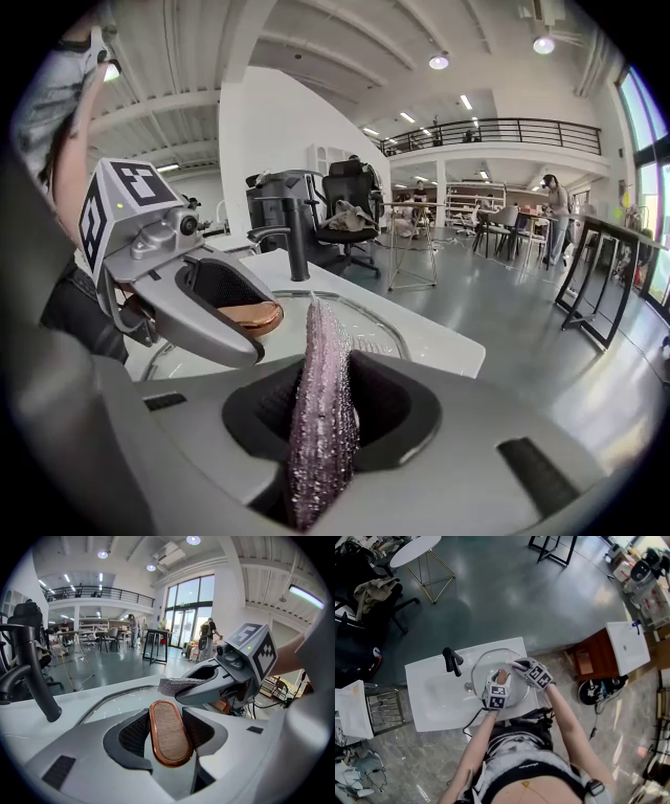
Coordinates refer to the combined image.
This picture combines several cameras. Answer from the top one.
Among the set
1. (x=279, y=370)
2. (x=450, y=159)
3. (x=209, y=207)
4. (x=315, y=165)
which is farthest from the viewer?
(x=450, y=159)

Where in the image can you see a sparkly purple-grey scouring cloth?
(321, 419)

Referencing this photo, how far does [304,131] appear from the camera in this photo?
2.294 m

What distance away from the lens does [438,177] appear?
13.525ft

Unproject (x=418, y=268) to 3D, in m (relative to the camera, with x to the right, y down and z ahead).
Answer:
(0.880, -0.030, 1.581)

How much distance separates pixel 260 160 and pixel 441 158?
16.976 feet

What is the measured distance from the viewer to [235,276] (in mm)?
135

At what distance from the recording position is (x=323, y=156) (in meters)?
2.516

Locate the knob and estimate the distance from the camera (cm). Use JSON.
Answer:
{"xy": [248, 315], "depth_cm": 11.5}

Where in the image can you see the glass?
(361,319)

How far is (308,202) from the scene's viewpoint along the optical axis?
50.98 inches

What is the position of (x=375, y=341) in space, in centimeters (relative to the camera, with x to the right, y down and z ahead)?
(4.5, 8.2, 17.4)

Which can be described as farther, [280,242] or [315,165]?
[315,165]

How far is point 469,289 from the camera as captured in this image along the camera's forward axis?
1.114m

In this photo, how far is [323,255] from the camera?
5.695 ft

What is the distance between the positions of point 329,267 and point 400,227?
7.177ft

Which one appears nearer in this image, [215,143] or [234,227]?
[234,227]

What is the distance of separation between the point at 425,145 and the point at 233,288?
6873 millimetres

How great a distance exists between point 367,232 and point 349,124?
3.461 m

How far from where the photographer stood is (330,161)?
264.0 centimetres
